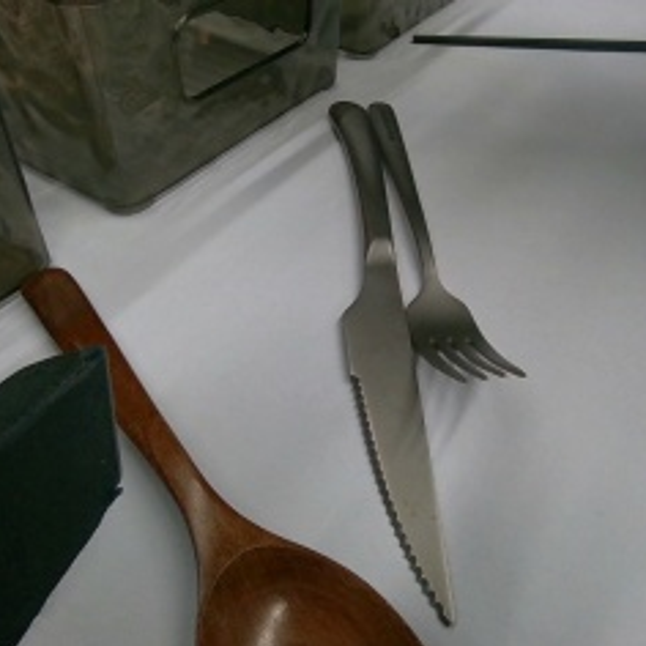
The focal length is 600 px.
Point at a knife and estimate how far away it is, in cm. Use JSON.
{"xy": [379, 349], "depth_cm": 18.7}
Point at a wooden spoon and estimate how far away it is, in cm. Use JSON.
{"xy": [286, 606], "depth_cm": 12.3}
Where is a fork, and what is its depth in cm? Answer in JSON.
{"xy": [453, 346], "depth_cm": 19.1}
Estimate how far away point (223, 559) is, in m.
0.129
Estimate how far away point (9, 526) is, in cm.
6.3
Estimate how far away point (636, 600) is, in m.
0.144
